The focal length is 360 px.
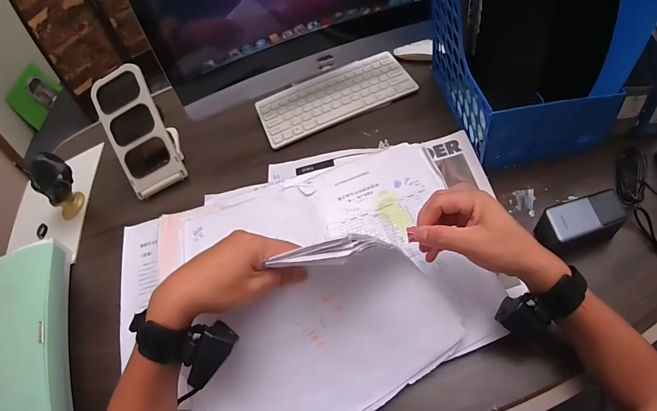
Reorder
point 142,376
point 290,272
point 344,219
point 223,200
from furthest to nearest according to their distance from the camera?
point 223,200 → point 344,219 → point 290,272 → point 142,376

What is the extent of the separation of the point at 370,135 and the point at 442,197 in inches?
10.64

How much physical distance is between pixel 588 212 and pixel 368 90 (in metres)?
0.416

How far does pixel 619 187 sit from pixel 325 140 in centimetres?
48.5

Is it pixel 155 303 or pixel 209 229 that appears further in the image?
pixel 209 229

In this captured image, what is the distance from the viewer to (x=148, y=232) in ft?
1.740

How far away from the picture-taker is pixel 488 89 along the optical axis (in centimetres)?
56.3

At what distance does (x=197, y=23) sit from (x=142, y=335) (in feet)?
2.538

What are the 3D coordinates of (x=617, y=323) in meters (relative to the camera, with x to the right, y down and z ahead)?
(0.276, 0.117, 0.251)

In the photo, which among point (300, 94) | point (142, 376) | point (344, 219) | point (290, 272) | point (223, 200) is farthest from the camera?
point (300, 94)

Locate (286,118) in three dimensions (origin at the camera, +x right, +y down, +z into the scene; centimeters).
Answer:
(-7.3, -15.0, 61.1)

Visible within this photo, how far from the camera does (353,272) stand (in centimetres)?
36.4

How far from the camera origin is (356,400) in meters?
0.340

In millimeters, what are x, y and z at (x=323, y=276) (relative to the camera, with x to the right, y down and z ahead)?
(-6, 73, 368)

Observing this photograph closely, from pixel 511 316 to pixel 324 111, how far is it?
1.445ft

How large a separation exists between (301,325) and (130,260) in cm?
32.4

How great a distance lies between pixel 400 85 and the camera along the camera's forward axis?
0.608m

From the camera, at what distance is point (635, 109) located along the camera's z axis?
0.419 metres

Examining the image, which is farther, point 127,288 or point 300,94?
point 300,94

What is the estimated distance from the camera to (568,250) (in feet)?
1.332

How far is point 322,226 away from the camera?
0.450 meters

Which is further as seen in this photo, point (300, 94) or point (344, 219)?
point (300, 94)

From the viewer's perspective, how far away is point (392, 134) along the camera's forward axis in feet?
1.870
